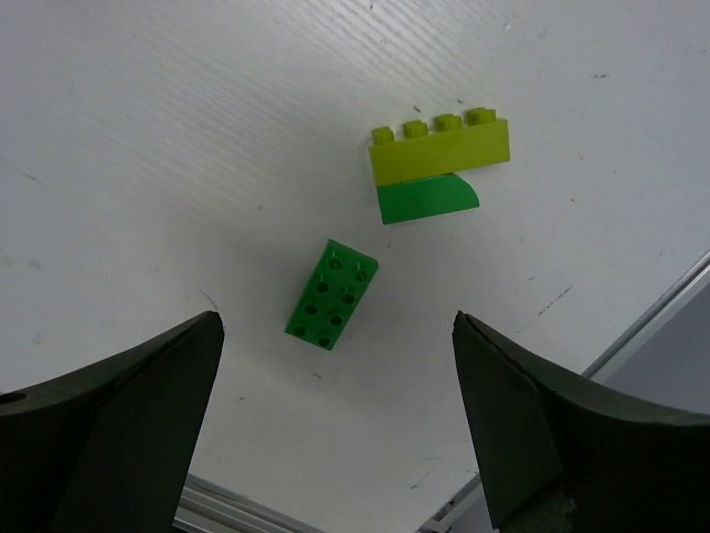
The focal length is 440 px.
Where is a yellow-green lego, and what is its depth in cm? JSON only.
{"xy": [457, 147], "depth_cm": 19.8}
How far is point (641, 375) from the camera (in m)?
0.29
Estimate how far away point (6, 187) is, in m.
0.23
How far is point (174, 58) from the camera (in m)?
0.21
